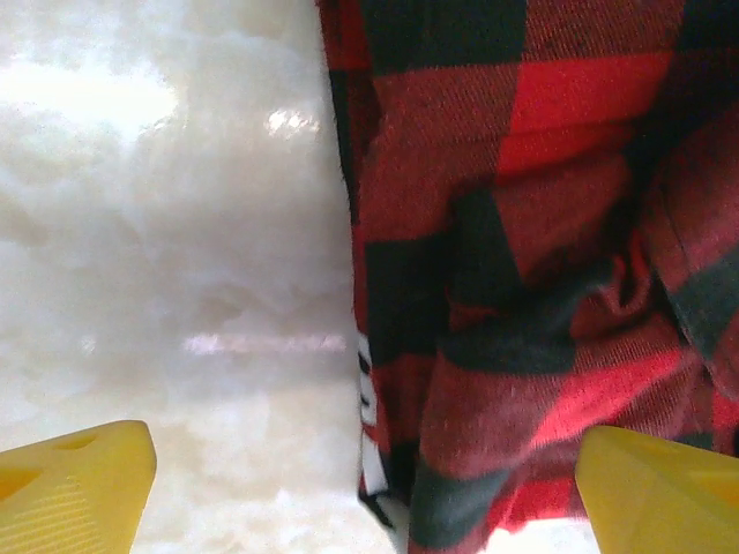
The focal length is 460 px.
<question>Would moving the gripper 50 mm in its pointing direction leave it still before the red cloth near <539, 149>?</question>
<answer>no</answer>
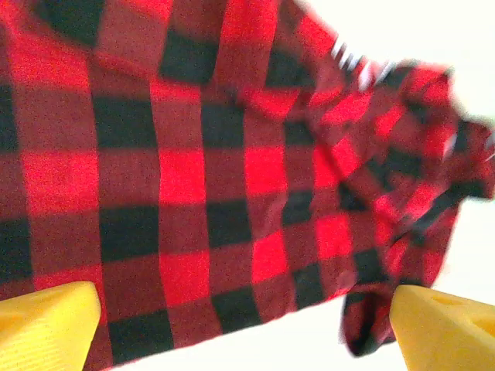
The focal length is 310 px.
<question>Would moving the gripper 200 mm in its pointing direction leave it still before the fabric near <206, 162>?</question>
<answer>no</answer>
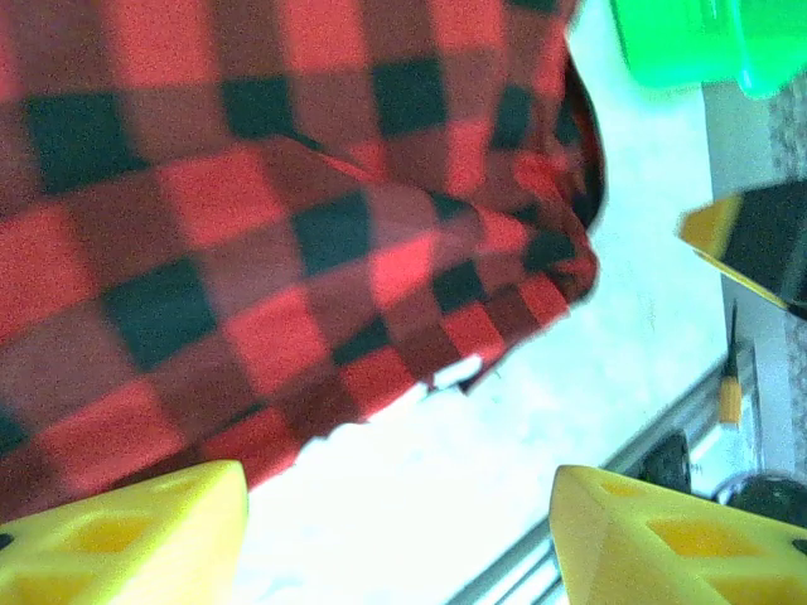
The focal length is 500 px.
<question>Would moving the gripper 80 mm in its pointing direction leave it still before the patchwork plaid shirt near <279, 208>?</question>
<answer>yes</answer>
